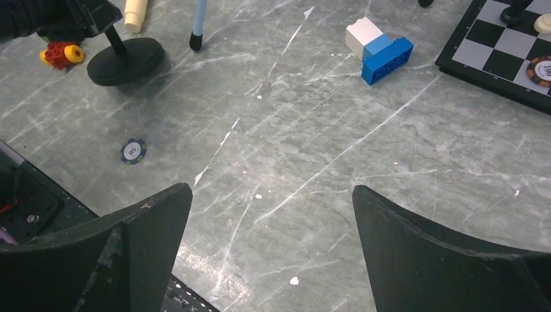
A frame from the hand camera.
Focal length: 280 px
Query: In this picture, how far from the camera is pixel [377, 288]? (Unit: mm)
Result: 111 mm
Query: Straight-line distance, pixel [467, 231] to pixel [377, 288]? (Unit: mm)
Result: 253 mm
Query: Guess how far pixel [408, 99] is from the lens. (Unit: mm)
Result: 364 mm
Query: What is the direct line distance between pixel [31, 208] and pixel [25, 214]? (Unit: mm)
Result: 11 mm
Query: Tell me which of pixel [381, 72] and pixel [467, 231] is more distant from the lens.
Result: pixel [381, 72]
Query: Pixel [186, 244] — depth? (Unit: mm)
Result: 349 mm
